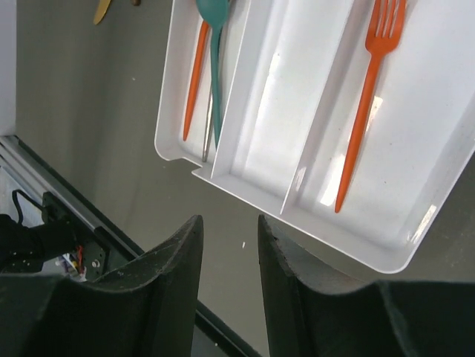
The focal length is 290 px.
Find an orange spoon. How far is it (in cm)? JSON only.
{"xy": [205, 27], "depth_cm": 28.1}
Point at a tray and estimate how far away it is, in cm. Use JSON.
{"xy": [295, 62], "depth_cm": 25.3}
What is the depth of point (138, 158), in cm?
39.6
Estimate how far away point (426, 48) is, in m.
0.20
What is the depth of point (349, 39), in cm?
21.6
